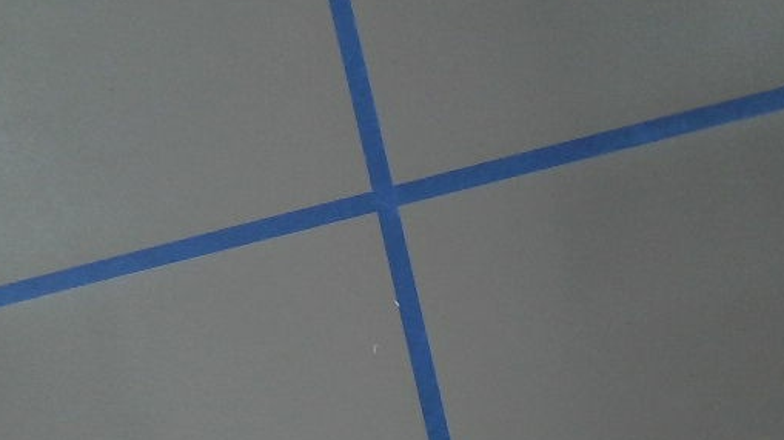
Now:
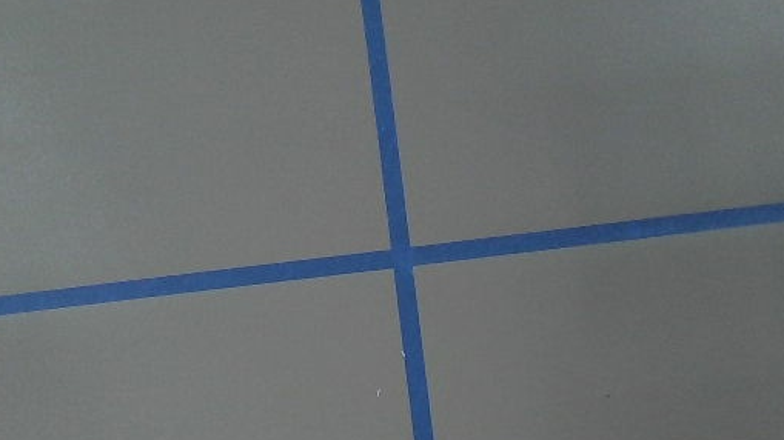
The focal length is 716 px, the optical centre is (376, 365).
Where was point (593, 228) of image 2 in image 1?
[595, 138]
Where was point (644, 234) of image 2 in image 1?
[653, 137]
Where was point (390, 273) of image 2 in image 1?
[374, 216]
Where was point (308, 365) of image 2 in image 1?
[297, 328]
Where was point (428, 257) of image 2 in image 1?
[414, 194]
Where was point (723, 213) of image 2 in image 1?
[742, 101]
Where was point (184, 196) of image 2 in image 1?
[143, 161]
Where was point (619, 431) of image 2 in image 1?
[646, 361]
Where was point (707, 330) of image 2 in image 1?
[736, 236]
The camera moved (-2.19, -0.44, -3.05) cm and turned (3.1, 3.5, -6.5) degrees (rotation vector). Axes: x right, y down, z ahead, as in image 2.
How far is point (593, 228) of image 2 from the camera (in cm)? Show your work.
In image 1: (595, 138)
Lens distortion: small
With the camera's turn undone = (595, 138) rotated by (-3.1, -3.5, 6.5) degrees = (566, 206)
Parallax in x = 566 - 593 = -27 px
Pixels from centre = 566 - 376 = 190 px
Depth = (focal length * move right - pixels from centre * move ahead) / parallax = (716 * (-2.19) - 190 * (-3.05)) / (-27) = (-1568.04 - (-579.5)) / (-27) = -988.54 / (-27) = 36.6 cm
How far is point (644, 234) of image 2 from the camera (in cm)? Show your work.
In image 1: (653, 137)
Lens distortion: small
With the camera's turn undone = (653, 137) rotated by (-3.1, -3.5, 6.5) degrees = (621, 212)
Parallax in x = 621 - 644 = -23 px
Pixels from centre = 621 - 376 = 245 px
Depth = (focal length * move right - pixels from centre * move ahead) / parallax = (716 * (-2.19) - 245 * (-3.05)) / (-23) = (-1568.04 - (-747.25)) / (-23) = -820.79 / (-23) = 35.7 cm
